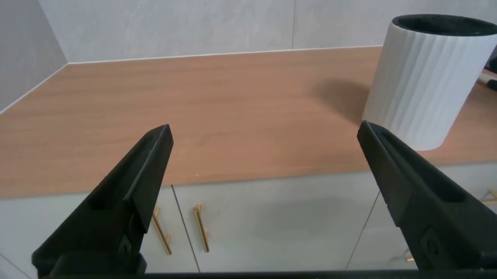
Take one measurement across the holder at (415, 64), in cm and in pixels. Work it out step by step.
Real span ≈ 15.1 cm
Edges: (383, 47), (468, 94)
Span in the image = sqrt((468 - 383)^2 + (94 - 47)^2) = 97 px
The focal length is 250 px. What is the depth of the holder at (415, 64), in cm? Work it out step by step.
Distance = focal length * real span / span in the image = 250 * 15.1 / 97 = 38.9 cm
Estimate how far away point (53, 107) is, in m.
0.616
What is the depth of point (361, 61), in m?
0.813
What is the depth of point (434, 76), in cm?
37.6
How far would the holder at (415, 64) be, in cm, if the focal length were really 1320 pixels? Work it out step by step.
Distance = focal length * real span / span in the image = 1320 * 15.1 / 97 = 205.5 cm
